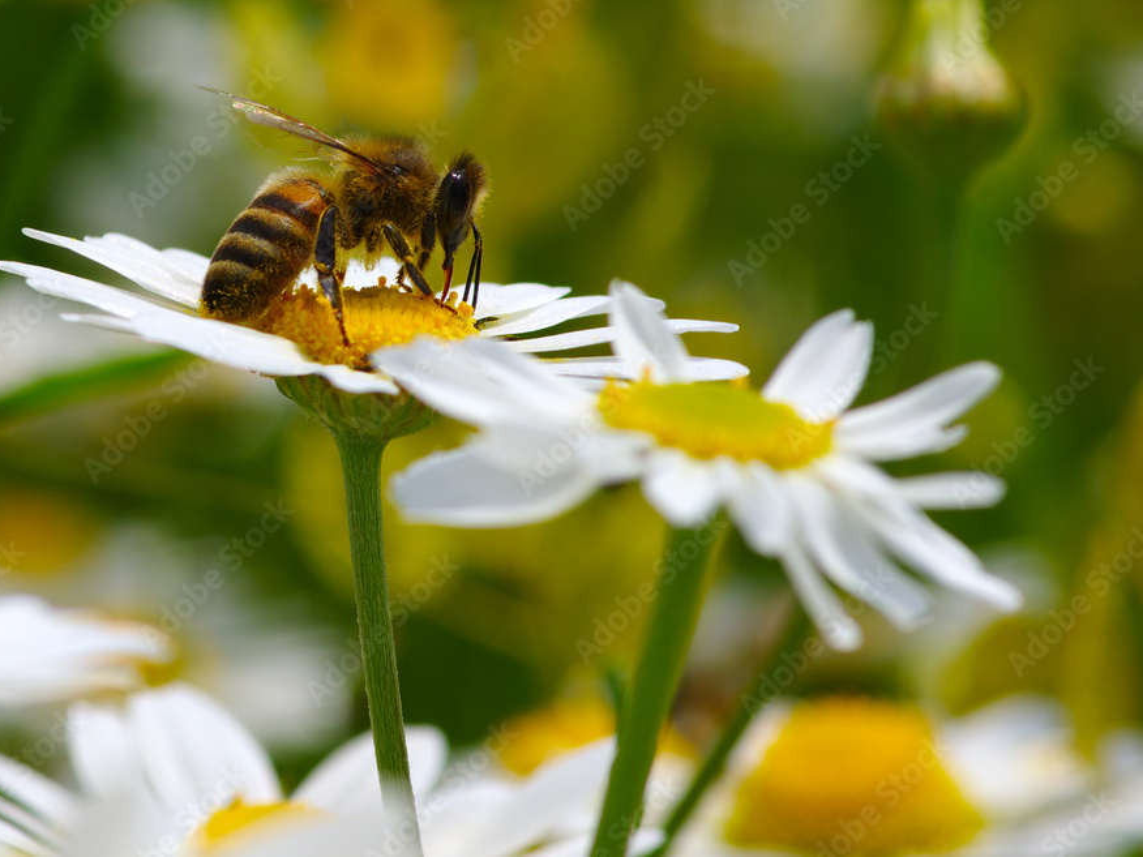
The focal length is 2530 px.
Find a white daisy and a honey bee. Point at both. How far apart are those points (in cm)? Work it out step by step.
White daisy: pixel (316, 317), depth ≈ 10.7 cm
Honey bee: pixel (345, 221), depth ≈ 13.2 cm
Difference across the image ≈ 0.5 cm
Depth difference = 13.2 − 10.7 = 2.5 cm
Distance = √(difference across the image² + depth difference²) = √(0.5² + 2.5²) = 2.5 cm
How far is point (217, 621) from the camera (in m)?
0.197
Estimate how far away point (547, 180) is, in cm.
19.1
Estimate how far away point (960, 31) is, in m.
0.133
